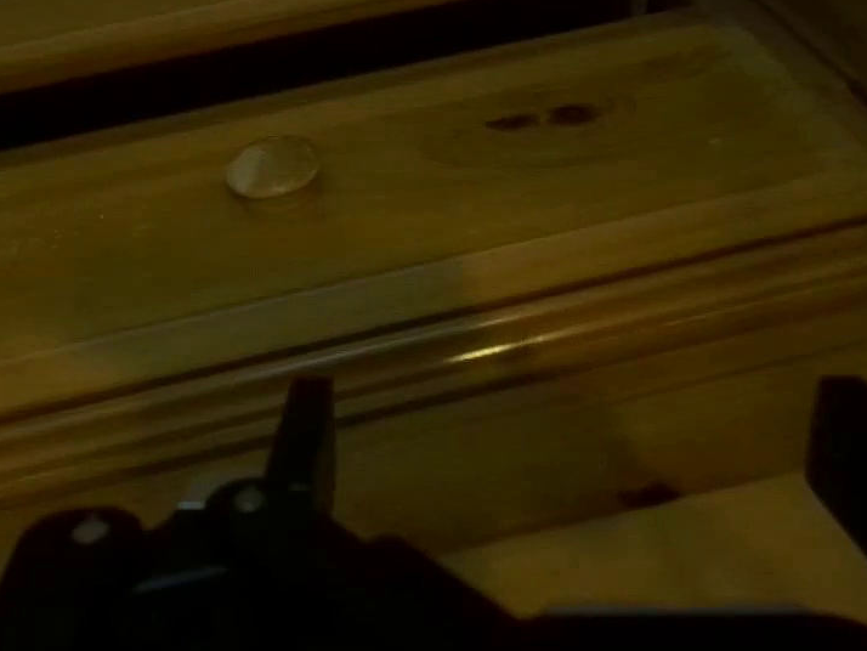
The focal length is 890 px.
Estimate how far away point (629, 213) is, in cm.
37.9
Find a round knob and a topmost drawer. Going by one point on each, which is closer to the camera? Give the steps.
Round knob: pixel (272, 167), depth: about 41.2 cm
Topmost drawer: pixel (23, 17), depth: about 53.6 cm
Depths: 41.2 < 53.6
Closer to the camera: round knob
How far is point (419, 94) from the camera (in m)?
0.470
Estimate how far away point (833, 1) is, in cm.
52.6
